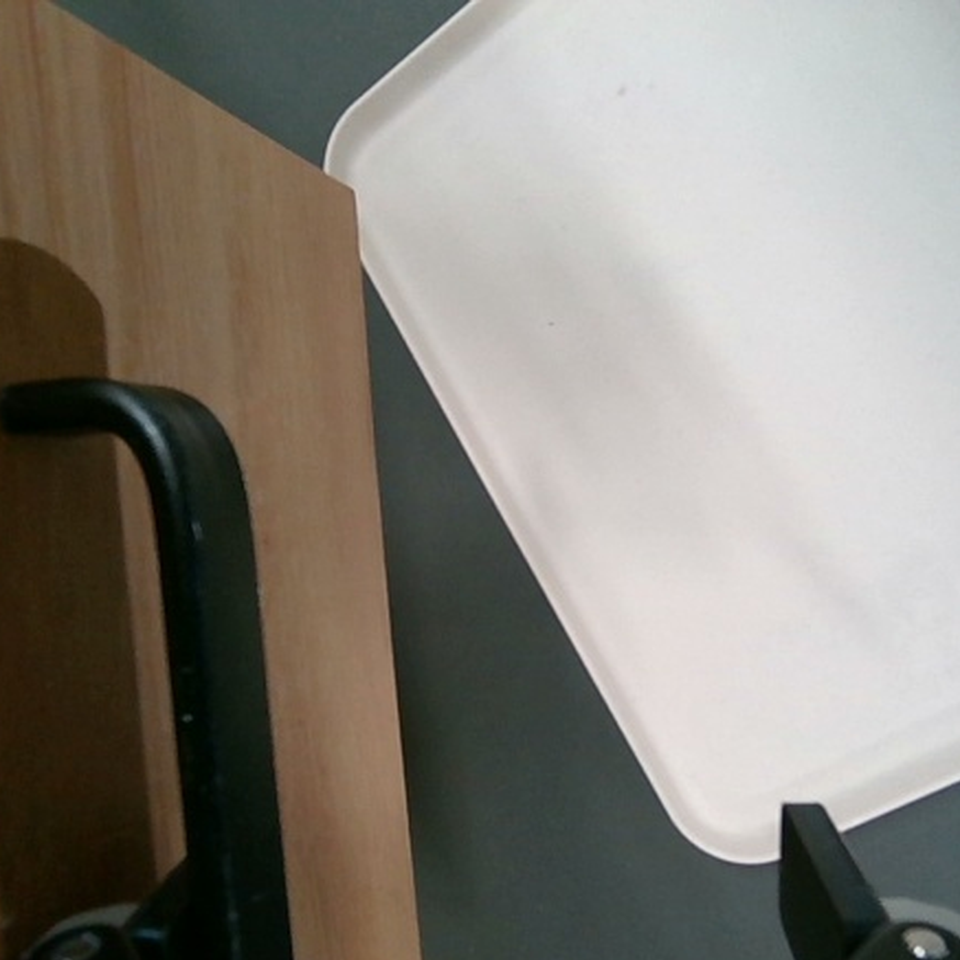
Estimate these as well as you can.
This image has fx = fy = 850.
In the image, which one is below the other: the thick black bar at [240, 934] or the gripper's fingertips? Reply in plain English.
In the image, the thick black bar at [240, 934] is below the gripper's fingertips.

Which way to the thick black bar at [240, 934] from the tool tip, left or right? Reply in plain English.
From the hand's current position, the thick black bar at [240, 934] is to the left.

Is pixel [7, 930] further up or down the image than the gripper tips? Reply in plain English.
In the image, pixel [7, 930] appears further down.

